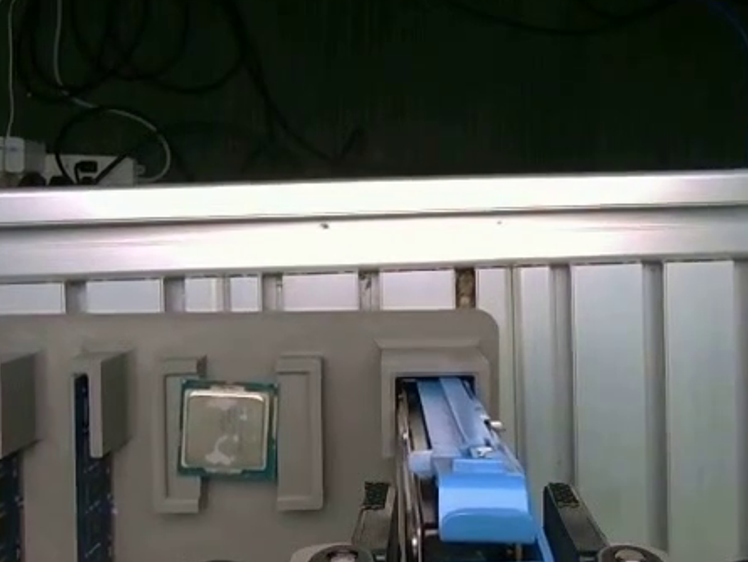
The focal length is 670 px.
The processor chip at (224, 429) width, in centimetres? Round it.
I'd say 4 centimetres.

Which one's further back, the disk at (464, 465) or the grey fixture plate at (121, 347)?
The farther one is the grey fixture plate.

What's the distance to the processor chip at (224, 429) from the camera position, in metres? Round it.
Around 0.25 metres.

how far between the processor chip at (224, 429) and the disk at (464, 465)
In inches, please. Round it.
That's roughly 6 inches.

